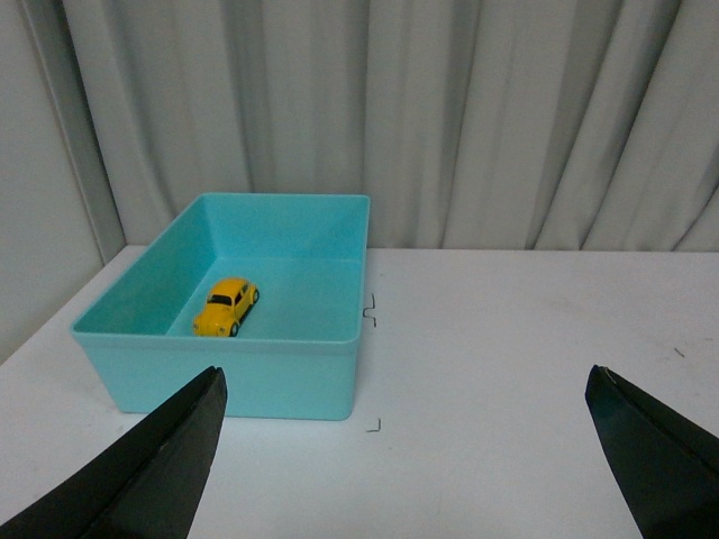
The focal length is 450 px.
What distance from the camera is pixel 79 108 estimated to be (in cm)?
55.8

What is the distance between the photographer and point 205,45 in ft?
1.69

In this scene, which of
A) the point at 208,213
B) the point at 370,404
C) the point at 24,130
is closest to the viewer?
the point at 370,404

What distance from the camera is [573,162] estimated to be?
59.4cm

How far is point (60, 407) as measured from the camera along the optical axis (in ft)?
1.38

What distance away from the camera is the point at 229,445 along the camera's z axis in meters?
0.39

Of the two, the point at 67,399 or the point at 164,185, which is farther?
the point at 164,185

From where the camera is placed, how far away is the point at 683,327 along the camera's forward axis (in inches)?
21.55

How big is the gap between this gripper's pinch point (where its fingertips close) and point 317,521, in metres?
0.28

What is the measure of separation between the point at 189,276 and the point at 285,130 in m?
0.23

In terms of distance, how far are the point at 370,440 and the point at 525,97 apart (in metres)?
0.44

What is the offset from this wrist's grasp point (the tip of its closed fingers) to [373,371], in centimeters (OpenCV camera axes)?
(0.6, 7.8, 36.6)

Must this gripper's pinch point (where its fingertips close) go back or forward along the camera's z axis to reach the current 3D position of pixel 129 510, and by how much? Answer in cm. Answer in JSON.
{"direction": "back", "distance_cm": 3.6}

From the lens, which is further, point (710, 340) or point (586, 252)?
point (586, 252)

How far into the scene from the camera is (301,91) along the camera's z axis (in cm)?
55.4

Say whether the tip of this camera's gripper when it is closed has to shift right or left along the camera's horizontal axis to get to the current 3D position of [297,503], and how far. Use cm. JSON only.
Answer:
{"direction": "left", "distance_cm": 5.6}

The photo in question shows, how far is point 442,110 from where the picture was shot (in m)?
0.56

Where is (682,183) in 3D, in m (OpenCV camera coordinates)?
(0.433, -0.124, 0.594)

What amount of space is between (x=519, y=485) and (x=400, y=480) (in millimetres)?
96

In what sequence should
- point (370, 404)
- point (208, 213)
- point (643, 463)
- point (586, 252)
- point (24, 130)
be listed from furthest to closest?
point (586, 252), point (208, 213), point (24, 130), point (370, 404), point (643, 463)

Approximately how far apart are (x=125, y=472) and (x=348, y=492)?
318mm

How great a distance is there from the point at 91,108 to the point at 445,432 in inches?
22.22

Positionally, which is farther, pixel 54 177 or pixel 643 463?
pixel 54 177

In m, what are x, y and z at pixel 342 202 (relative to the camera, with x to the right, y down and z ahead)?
(-0.023, -0.098, 0.598)

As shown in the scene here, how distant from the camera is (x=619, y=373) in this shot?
478mm

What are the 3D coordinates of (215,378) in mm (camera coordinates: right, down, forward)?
(-31, 22, 95)

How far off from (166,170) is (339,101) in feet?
0.84
